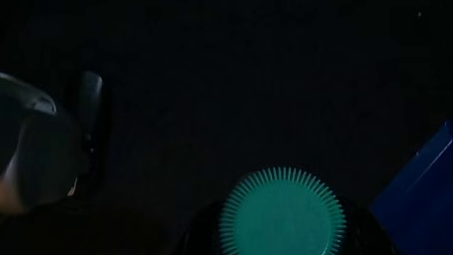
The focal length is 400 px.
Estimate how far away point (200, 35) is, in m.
0.587
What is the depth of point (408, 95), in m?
0.627
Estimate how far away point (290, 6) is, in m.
0.593
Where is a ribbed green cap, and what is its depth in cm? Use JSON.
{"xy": [283, 219], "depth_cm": 8.5}
